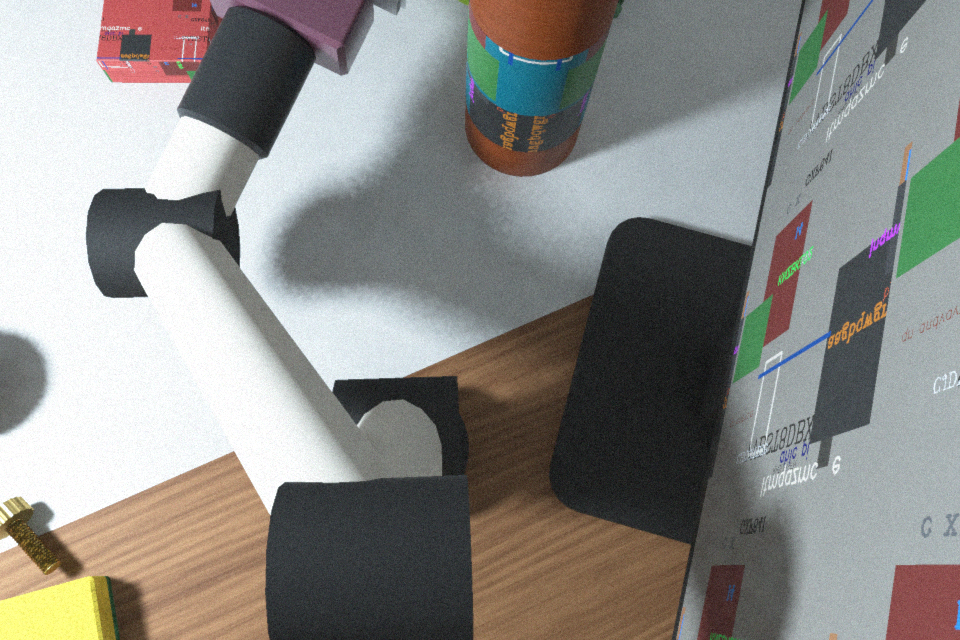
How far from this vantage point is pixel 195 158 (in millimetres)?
486

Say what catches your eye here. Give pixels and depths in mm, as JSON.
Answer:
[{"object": "monitor", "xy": [808, 358], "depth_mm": 378}]

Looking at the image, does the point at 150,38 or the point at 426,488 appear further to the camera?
the point at 150,38

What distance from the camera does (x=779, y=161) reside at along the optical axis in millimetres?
525

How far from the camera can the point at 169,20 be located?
638 mm

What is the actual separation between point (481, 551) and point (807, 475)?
0.28 m

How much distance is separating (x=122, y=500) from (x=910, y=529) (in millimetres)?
488

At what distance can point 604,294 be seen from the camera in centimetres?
61.1

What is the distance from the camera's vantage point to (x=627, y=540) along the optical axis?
57.4cm

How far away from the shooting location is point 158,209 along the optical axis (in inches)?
18.84

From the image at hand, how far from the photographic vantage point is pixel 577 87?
21.30 inches

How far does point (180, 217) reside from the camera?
47.7 centimetres

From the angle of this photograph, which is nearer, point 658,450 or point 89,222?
point 89,222

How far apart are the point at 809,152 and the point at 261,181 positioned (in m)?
0.38

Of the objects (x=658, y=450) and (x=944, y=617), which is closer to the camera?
(x=944, y=617)

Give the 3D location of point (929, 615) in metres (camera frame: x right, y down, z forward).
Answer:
(0.121, 0.080, 0.230)

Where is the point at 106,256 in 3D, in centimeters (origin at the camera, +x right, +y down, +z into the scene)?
(-20.8, -3.5, 47.5)

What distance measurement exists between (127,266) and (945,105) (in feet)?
1.33
